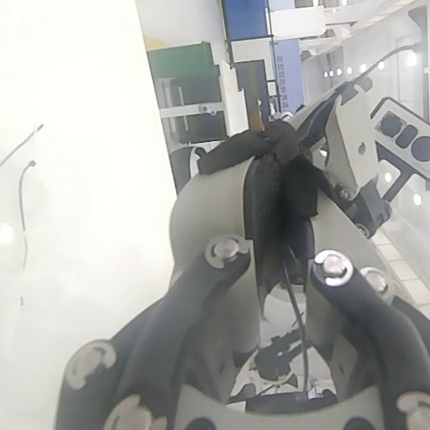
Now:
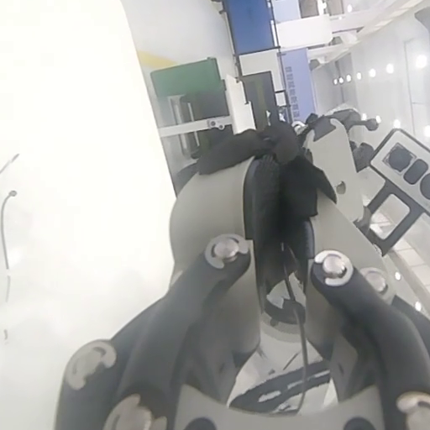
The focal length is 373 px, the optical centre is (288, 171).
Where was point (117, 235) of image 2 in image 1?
[120, 212]
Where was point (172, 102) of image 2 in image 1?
[163, 84]
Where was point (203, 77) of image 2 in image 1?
[197, 61]
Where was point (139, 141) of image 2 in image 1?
[142, 121]
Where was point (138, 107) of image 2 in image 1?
[142, 86]
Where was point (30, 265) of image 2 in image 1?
[44, 236]
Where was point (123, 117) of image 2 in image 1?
[128, 96]
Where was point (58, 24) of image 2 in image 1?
out of view
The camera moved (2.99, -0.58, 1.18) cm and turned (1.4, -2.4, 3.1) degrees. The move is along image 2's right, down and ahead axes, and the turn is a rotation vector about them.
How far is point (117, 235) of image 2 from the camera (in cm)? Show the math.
Match in image 1: (120, 212)
Lens distortion: small
With the camera's turn undone = (120, 212) rotated by (-1.4, 2.4, -3.1) degrees = (141, 229)
Disparity in x = 141 - 117 = 24 px
Pixels from centre = 141 - 288 = -147 px
Depth = (focal length * move right - pixels from centre * move ahead) / disparity = (373 * 2.99 - (-147) * 1.18) / 24 = (1115.27 - (-173.46)) / 24 = 1288.73 / 24 = 53.7 cm
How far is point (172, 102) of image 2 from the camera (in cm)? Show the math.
Match in image 1: (163, 84)
Lens distortion: small
With the camera's turn undone = (163, 84) rotated by (-1.4, 2.4, -3.1) degrees = (177, 101)
Disparity in x = 177 - 172 = 5 px, too small to triangulate
Depth by eye ~ 261.4 cm
